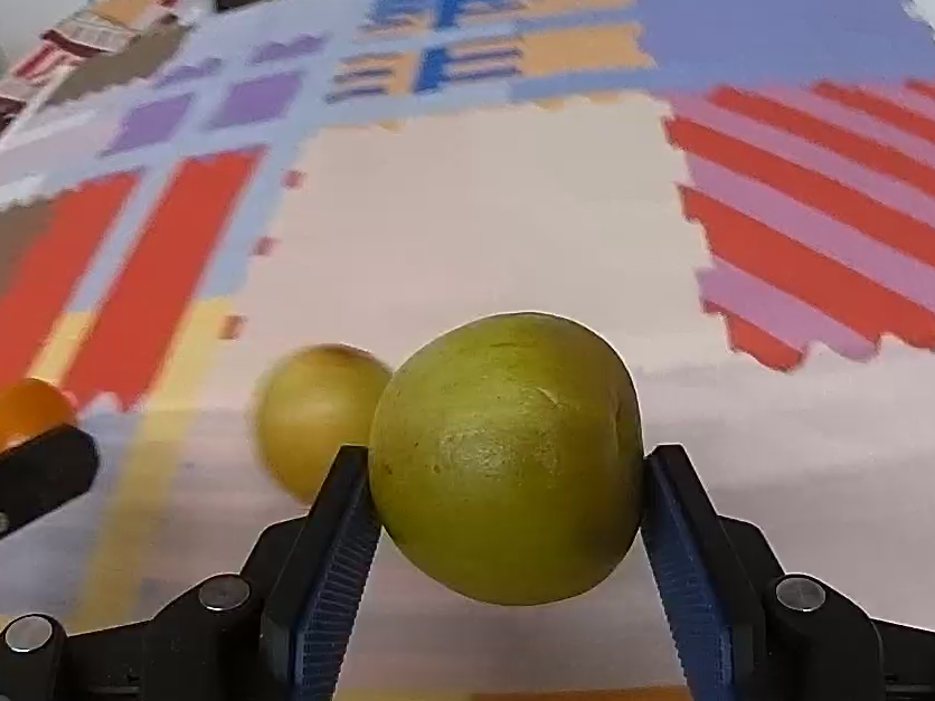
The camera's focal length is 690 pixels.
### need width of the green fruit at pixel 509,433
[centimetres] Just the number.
4.3

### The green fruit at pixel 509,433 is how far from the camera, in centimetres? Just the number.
9.6

